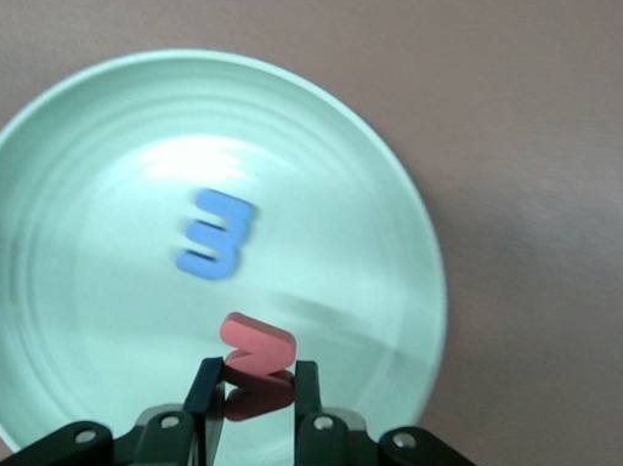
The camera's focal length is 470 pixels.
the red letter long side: 31mm
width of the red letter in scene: 21mm
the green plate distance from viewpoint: 196mm
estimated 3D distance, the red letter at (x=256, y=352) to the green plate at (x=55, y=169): 118mm
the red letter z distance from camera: 149mm
